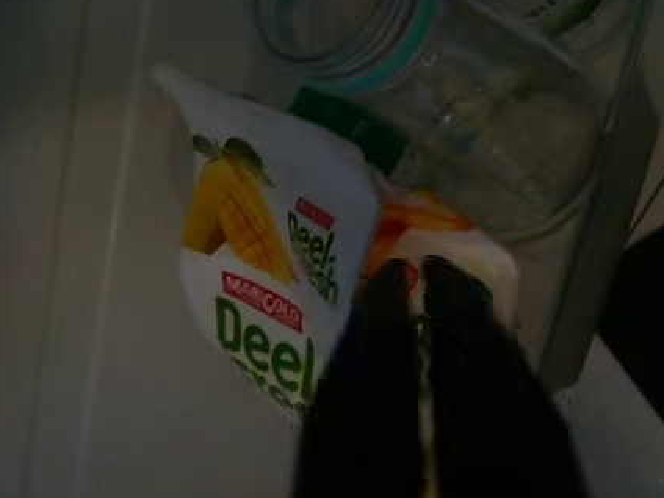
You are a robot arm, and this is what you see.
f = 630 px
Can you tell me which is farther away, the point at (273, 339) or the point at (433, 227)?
The point at (273, 339) is further away.

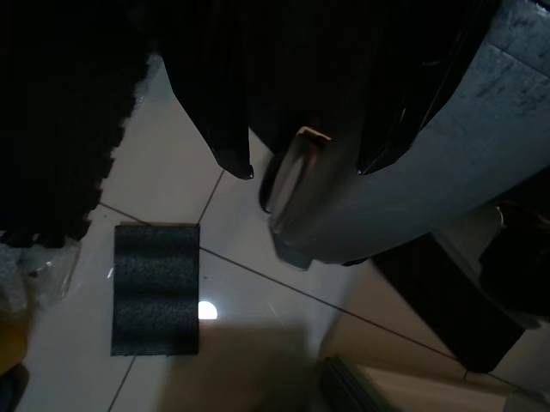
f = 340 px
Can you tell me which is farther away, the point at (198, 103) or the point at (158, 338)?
The point at (158, 338) is further away.

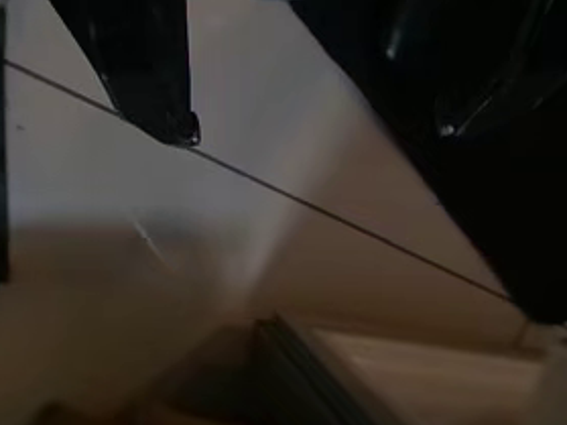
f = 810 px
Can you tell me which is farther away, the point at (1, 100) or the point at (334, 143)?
The point at (334, 143) is further away.

